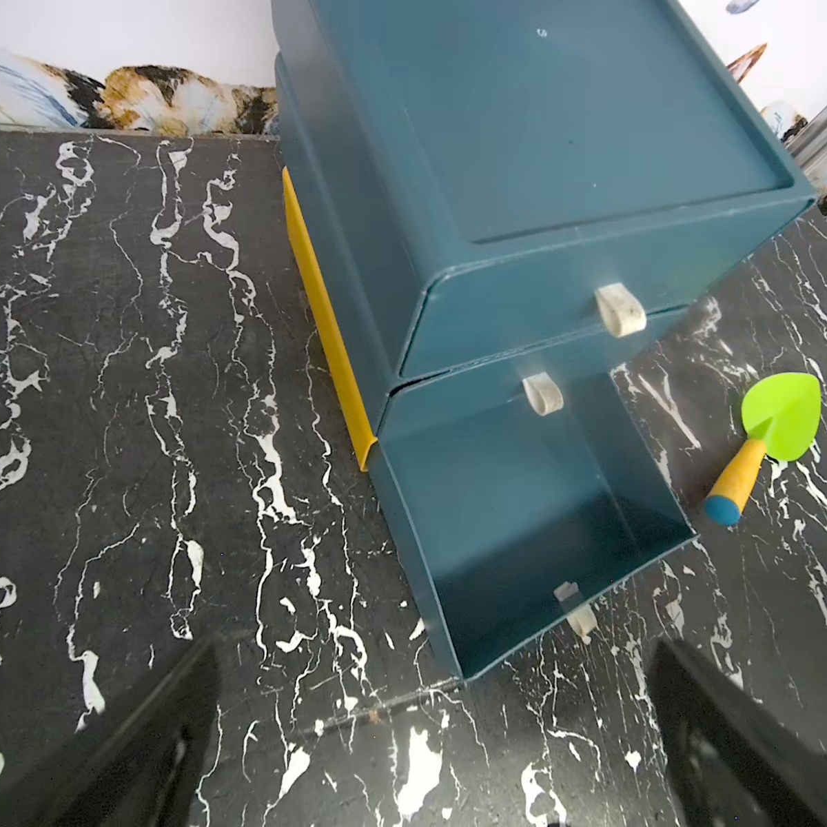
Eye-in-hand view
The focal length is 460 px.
### Does the TCP fall short of the drawer seen at column 542, row 150 after 20 centimeters along its heading?
A: Yes B: No
B

### Does aligning the hand with the drawer seen at column 542, row 150 involve moving right?
A: Yes B: No
A

### Going by the picture from the wrist, should the gripper shift up or shift down to point at the drawer seen at column 542, row 150?
A: down B: up
B

